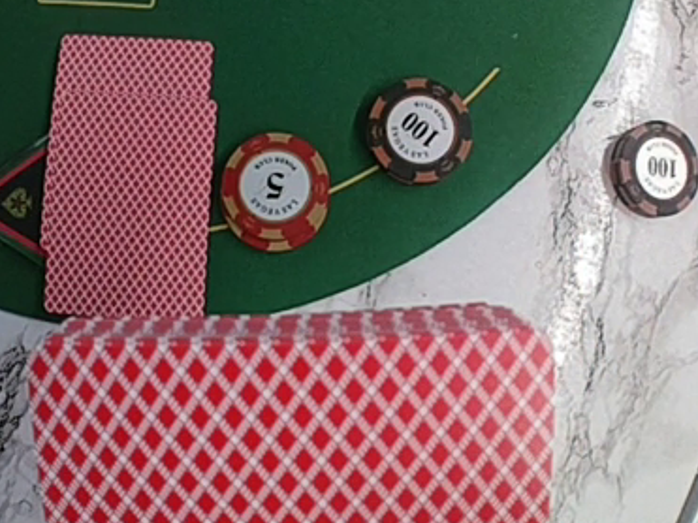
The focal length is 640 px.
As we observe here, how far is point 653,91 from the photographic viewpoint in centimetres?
25.0

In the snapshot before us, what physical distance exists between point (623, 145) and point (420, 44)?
0.308 ft

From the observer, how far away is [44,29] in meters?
0.238

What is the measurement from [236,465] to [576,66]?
9.17 inches

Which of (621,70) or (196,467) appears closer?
(196,467)

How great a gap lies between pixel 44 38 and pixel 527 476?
0.256 m

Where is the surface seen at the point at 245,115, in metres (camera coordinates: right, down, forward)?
(-0.040, -0.057, 0.242)

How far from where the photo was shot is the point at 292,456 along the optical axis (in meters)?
0.069

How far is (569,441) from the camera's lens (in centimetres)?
25.0

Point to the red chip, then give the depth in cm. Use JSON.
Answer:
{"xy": [275, 190], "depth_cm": 23.3}

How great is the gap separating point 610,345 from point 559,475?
2.29 inches

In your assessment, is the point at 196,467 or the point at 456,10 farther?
the point at 456,10

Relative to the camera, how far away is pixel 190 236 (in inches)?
9.42

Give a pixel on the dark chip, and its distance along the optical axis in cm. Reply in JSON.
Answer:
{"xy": [416, 130], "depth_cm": 23.4}

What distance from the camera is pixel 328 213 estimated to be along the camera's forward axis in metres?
0.244

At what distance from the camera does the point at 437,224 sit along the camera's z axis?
24.5 cm

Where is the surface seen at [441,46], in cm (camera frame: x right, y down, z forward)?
(3.8, -8.6, 24.5)

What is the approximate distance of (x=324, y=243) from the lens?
0.800 ft
